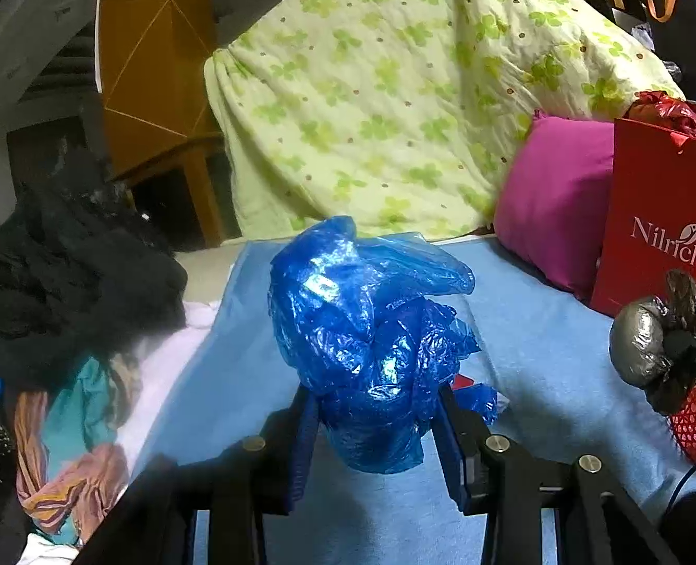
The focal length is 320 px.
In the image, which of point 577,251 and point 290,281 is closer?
point 290,281

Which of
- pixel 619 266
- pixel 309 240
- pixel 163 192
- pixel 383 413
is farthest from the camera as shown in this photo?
pixel 163 192

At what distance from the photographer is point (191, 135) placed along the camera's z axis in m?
0.919

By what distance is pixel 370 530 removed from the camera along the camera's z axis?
0.240 meters

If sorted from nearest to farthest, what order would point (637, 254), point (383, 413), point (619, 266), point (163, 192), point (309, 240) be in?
1. point (383, 413)
2. point (309, 240)
3. point (637, 254)
4. point (619, 266)
5. point (163, 192)

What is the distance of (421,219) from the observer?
37.19 inches

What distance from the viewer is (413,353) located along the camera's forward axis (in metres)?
0.102

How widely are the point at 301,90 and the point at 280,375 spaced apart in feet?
3.122

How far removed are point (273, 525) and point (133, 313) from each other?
536 mm

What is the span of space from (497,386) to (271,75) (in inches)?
45.71

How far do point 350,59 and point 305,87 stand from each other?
18.7cm

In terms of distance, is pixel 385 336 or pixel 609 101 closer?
pixel 385 336

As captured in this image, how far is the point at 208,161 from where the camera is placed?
100.5cm

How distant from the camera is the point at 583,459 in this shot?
0.186 ft

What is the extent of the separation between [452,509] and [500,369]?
0.684 ft

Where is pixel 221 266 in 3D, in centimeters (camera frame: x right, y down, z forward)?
(-35.8, -4.7, 85.9)

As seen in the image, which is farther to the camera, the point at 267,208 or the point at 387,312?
the point at 267,208

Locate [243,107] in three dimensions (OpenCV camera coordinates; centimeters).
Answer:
(-37.5, -61.7, 96.3)

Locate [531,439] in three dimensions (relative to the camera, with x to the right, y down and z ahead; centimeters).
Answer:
(20.0, 17.2, 27.8)

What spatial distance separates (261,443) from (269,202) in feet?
3.779

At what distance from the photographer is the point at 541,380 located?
0.349 metres

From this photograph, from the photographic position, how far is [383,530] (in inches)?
9.32

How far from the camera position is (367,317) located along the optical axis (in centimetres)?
10.5
